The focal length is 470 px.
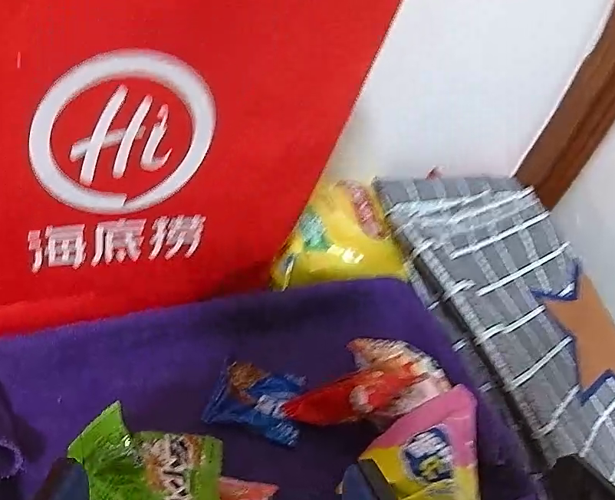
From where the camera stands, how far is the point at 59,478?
0.083 meters

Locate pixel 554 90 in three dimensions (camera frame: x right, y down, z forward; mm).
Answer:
(327, -221, 534)

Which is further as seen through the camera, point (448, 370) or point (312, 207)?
point (312, 207)

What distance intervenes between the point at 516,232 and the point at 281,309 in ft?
0.985

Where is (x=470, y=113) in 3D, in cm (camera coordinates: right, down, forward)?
(18.5, -15.8, 49.3)

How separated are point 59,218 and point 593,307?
52.8 cm

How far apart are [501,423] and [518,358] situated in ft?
0.187

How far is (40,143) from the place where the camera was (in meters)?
0.174

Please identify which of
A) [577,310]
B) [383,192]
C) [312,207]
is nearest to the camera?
[312,207]

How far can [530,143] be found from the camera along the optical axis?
601 mm

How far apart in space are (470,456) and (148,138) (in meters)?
0.240

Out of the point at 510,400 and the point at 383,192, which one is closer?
the point at 510,400

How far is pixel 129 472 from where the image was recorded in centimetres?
16.7

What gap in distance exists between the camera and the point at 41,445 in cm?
21.5

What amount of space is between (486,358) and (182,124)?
0.899 feet

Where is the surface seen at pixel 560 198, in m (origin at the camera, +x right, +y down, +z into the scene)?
(0.374, -0.092, 0.621)

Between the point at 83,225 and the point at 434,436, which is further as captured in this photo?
the point at 434,436

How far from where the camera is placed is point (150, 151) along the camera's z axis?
8.14 inches

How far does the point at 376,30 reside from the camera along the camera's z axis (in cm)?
20.4

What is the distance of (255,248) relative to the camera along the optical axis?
11.39 inches

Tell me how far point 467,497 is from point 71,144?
267 millimetres

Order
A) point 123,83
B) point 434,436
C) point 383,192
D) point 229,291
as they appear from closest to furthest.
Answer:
1. point 123,83
2. point 434,436
3. point 229,291
4. point 383,192

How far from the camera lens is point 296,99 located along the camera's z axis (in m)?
0.221
